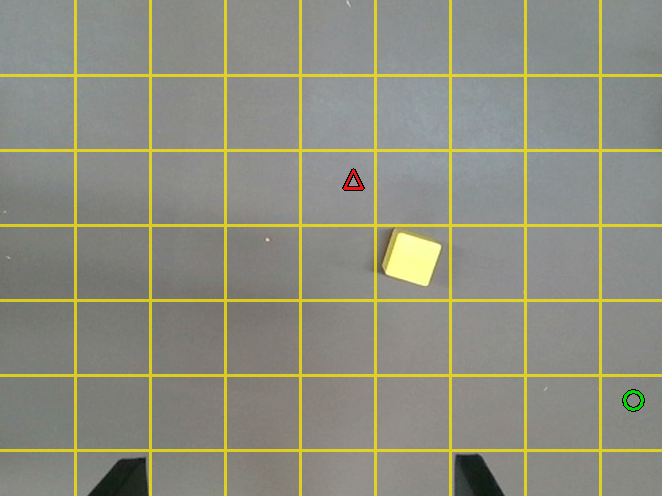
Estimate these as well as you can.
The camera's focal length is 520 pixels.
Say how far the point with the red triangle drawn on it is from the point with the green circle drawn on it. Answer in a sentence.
Measured point to point, the point with the red triangle drawn on it and the point with the green circle drawn on it are 44.5 centimeters apart.
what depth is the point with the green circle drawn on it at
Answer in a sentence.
The range from the camera to the point with the green circle drawn on it is 63.6 centimeters.
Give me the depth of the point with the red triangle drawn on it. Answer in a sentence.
The point with the red triangle drawn on it has a depth from the camera of 60.5 centimeters.
